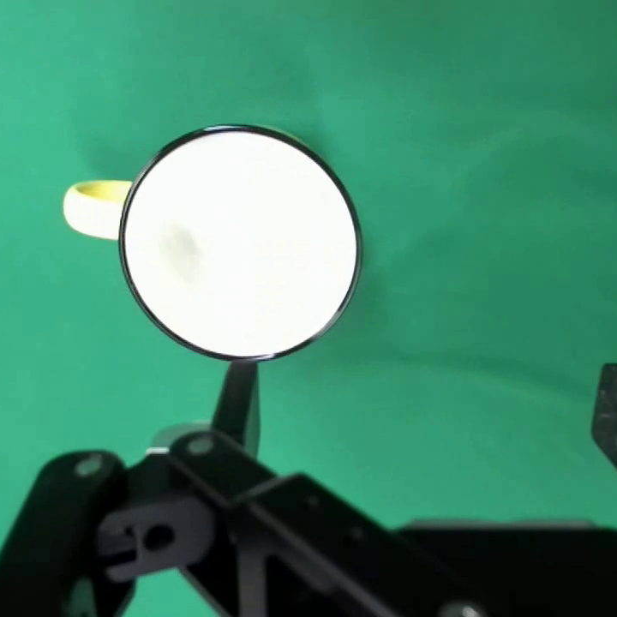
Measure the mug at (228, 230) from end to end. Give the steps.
Real size ~ 9.7 cm
Edges: (161, 151), (319, 336)
Apparent size = sqrt((319 - 161)**2 + (336 - 151)**2) = 243 px
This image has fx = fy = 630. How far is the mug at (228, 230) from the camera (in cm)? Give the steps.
Depth = focal length * real size / apparent size = 630 * 9.7 / 243 = 25.1 cm
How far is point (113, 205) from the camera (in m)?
0.262
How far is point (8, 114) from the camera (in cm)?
31.1
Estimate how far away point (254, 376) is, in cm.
14.3
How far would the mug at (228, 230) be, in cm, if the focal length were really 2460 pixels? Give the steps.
Depth = focal length * real size / apparent size = 2460 * 9.7 / 243 = 98.2 cm
